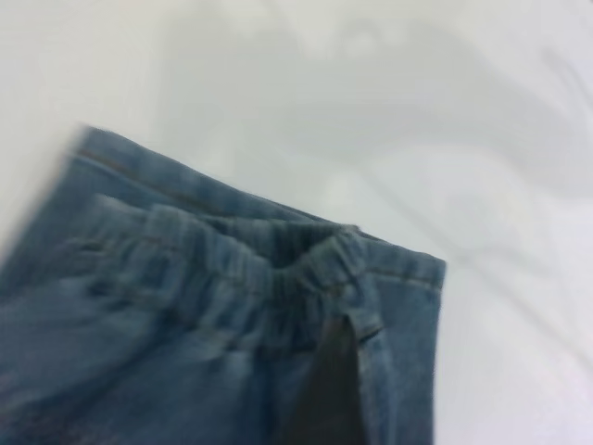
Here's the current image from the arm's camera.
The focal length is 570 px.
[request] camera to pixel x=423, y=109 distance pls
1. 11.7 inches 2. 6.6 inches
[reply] 1
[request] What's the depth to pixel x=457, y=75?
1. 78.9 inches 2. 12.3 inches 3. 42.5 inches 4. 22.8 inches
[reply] 2
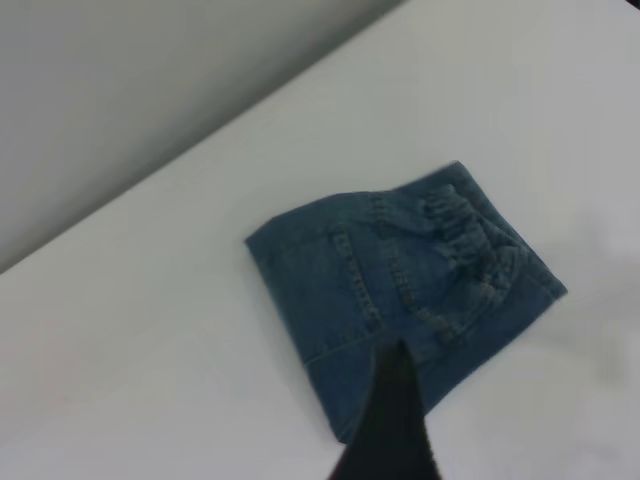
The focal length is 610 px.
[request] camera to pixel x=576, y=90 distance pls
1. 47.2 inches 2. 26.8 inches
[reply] 2
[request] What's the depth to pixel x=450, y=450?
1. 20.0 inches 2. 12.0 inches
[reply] 1
